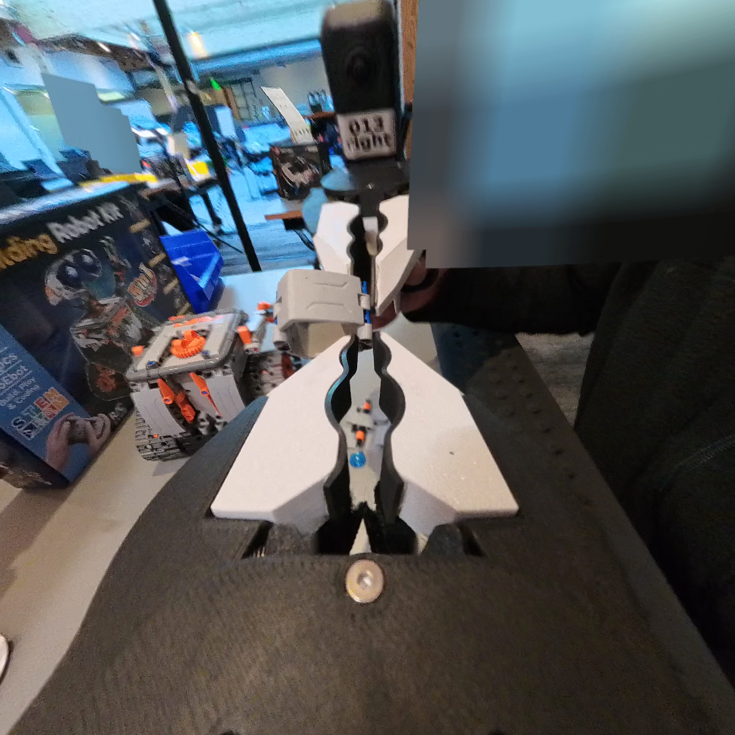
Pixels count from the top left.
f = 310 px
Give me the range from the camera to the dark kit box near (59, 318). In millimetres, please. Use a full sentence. The estimated depth of the dark kit box near (59, 318) from the camera is 314 millimetres.
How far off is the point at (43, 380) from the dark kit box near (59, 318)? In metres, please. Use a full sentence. The vector from the dark kit box near (59, 318) to the point at (43, 380) has a length of 0.065 metres.
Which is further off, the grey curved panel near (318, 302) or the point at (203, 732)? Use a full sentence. Depth comparison of the grey curved panel near (318, 302) and the point at (203, 732): the farther is the grey curved panel near (318, 302).
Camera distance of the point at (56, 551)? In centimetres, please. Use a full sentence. Measured from the camera, the point at (56, 551) is 26.9 centimetres away.
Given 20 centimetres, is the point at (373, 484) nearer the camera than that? no
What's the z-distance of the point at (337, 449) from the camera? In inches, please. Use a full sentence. The point at (337, 449) sits 3.0 inches from the camera.
